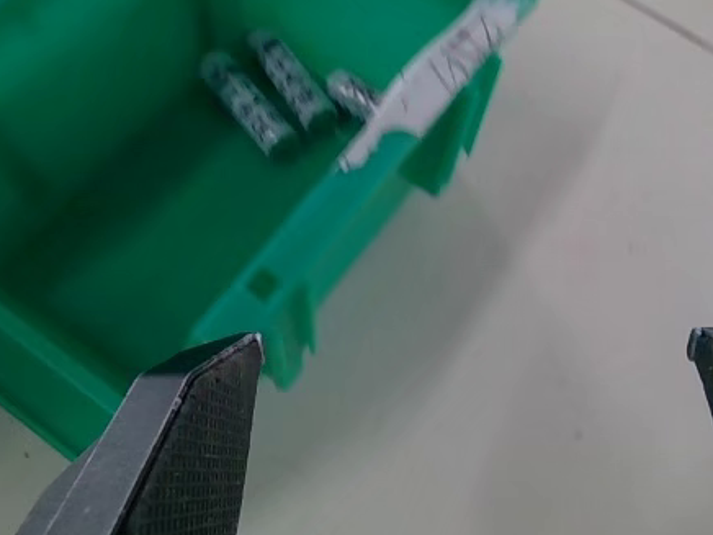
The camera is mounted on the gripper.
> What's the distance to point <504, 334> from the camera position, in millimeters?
about 220mm
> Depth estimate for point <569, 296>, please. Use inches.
about 9in
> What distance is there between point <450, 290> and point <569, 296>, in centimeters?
about 4cm
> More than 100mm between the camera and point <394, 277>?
yes
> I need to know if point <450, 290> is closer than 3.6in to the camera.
no
